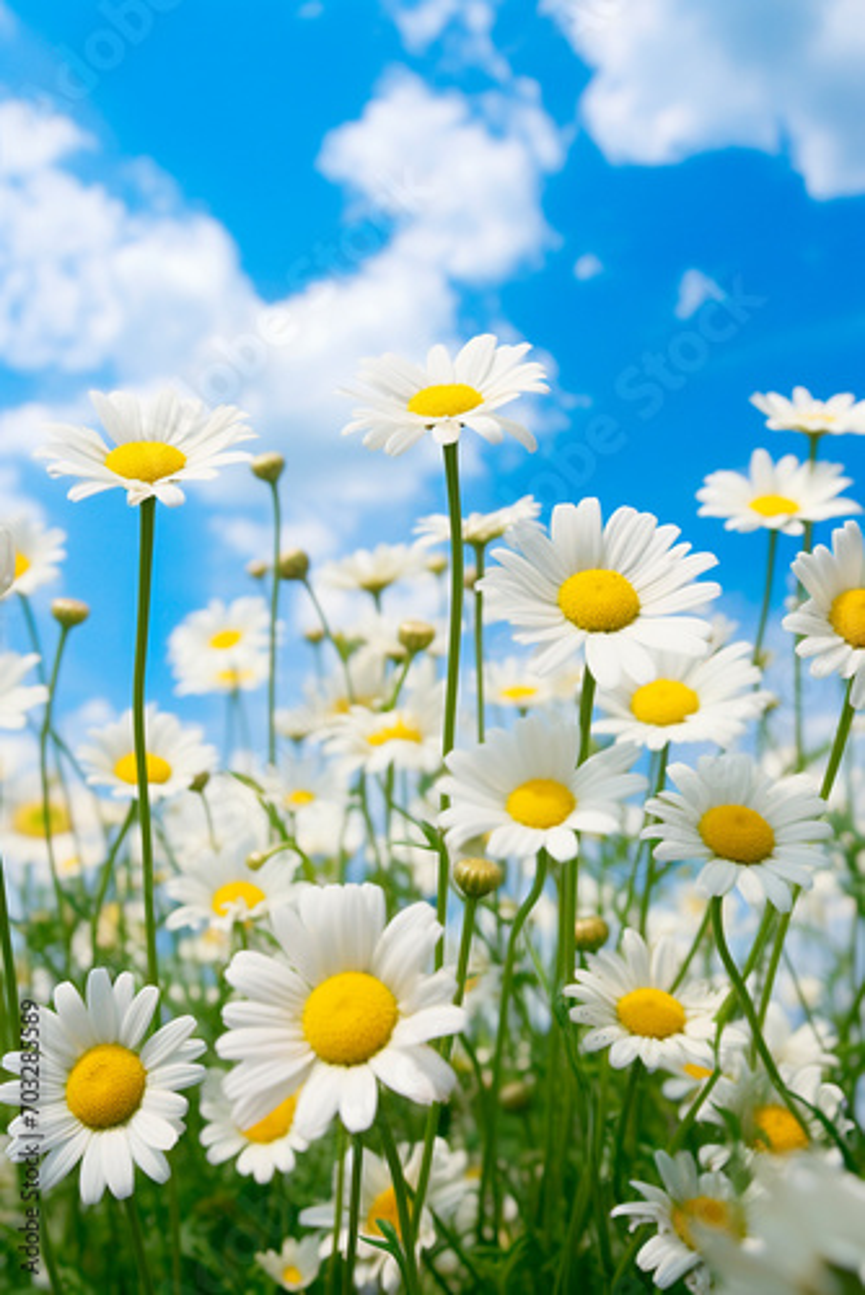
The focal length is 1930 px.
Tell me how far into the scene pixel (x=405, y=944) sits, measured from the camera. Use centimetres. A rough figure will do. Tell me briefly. The range from the camera to pixel (x=405, y=944) is 36 cm.
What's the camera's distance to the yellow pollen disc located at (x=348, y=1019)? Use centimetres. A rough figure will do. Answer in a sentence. Judging by eye, the yellow pollen disc located at (x=348, y=1019) is 35 cm from the camera.
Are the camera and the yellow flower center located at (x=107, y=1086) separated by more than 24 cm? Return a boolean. True
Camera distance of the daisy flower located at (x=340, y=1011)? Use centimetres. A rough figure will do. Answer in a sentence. The range from the camera to the daisy flower located at (x=340, y=1011) is 35 cm.
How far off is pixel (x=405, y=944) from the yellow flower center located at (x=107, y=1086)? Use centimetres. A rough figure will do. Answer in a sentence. Taking depth into account, the yellow flower center located at (x=107, y=1086) and pixel (x=405, y=944) are 8 cm apart.
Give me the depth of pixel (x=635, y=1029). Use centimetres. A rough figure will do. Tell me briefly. Measured from the camera, pixel (x=635, y=1029) is 44 cm away.
